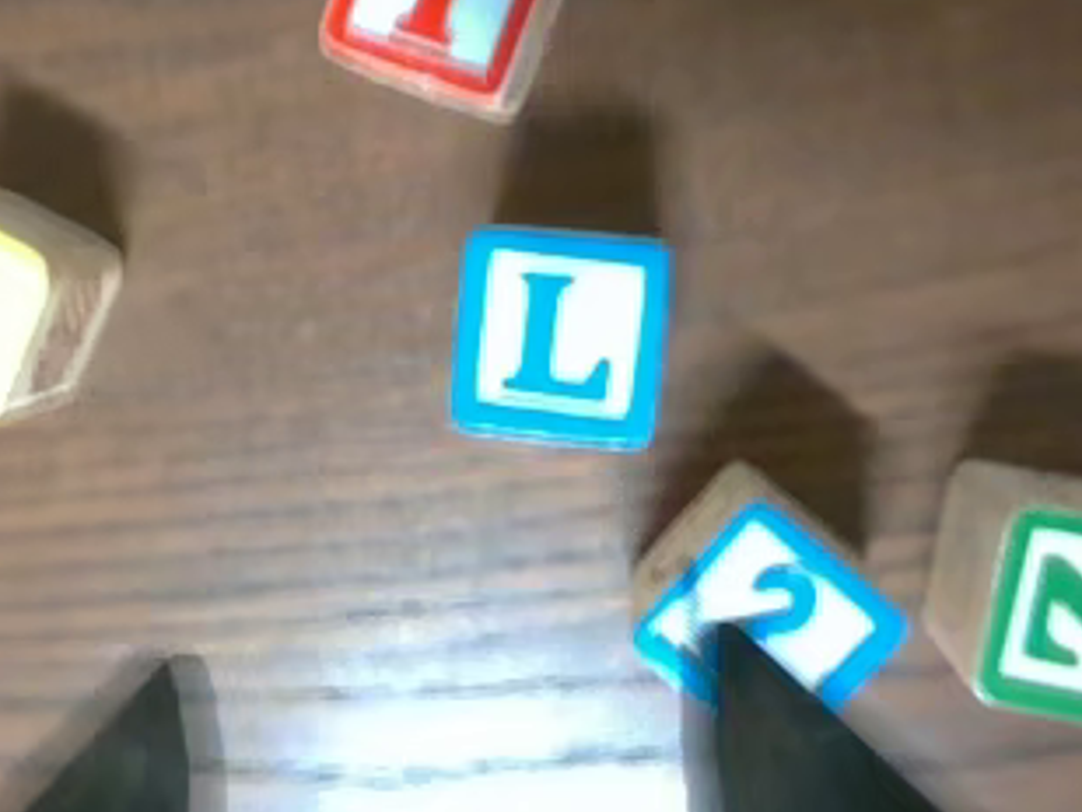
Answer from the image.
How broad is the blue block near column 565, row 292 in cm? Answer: 3.0
